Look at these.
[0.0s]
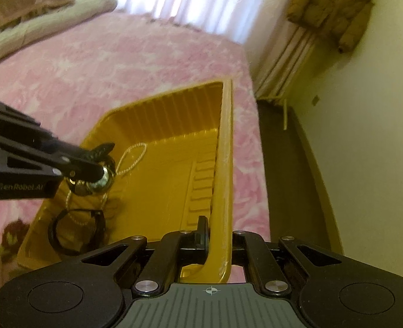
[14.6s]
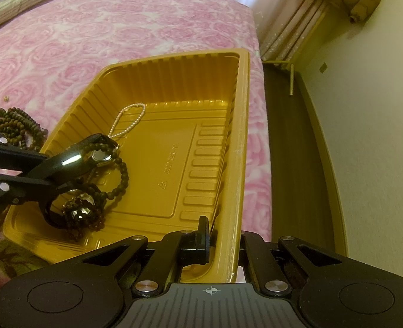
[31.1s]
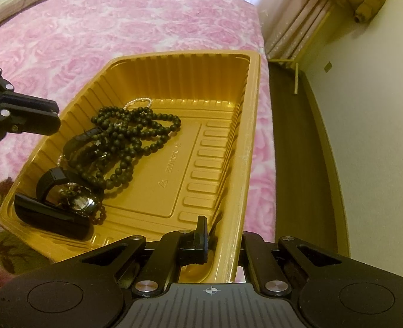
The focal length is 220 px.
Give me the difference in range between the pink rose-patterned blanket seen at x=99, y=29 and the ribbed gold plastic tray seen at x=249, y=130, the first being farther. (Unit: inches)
11.0 in.

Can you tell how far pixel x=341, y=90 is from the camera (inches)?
50.2 in.

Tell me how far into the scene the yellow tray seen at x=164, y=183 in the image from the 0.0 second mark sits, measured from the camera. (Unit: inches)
9.1 in.

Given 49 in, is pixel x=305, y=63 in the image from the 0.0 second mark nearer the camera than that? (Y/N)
N.

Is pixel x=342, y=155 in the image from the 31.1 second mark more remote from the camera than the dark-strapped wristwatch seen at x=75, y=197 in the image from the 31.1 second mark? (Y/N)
Y.

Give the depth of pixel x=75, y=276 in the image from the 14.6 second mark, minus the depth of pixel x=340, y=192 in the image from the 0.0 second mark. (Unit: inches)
-42.7 in.

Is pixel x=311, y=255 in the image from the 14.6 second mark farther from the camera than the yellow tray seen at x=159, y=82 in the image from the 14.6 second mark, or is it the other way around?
The yellow tray seen at x=159, y=82 in the image from the 14.6 second mark.

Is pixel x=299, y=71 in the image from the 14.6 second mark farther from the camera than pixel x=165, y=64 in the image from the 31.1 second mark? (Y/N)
Y.

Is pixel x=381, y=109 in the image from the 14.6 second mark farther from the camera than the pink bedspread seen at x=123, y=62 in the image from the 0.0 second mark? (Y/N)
Y.

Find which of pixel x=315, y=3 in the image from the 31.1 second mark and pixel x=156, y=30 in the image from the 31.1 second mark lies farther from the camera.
Pixel x=315, y=3 in the image from the 31.1 second mark.

